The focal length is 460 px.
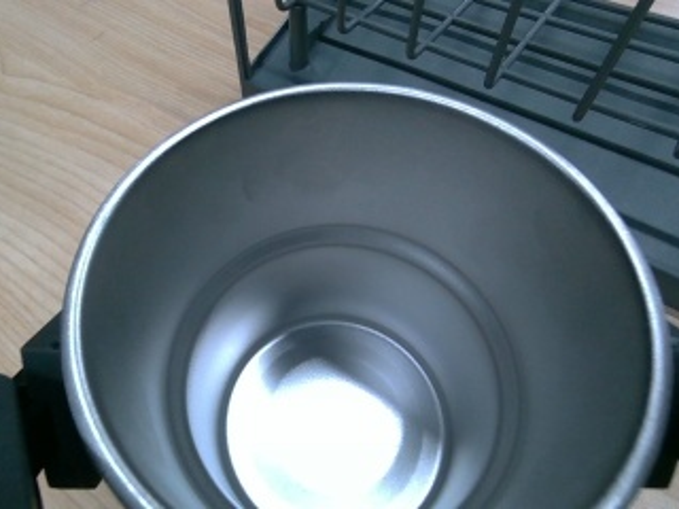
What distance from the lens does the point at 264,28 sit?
244mm

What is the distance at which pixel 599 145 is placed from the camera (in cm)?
16.7

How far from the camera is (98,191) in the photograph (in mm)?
177

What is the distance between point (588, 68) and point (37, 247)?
0.712 ft

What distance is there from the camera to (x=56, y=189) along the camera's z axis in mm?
177

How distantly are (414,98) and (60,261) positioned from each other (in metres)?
0.142

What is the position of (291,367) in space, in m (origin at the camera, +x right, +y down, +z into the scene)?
(-0.012, 0.028, 0.115)

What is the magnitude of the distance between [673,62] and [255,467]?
205 millimetres

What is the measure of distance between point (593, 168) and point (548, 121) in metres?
0.022

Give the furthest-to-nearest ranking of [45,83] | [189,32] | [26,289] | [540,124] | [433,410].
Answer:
1. [189,32]
2. [45,83]
3. [540,124]
4. [26,289]
5. [433,410]

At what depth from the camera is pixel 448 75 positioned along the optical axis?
0.181 metres

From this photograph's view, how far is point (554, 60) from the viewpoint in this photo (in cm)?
18.5

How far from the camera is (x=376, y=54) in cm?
19.0

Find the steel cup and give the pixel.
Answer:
(366, 319)

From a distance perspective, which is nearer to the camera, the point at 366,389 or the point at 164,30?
the point at 366,389

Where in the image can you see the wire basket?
[529, 96]

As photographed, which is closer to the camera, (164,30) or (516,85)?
(516,85)

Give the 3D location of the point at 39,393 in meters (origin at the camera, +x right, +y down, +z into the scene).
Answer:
(-0.046, 0.021, 0.066)

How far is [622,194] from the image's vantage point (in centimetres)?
15.8
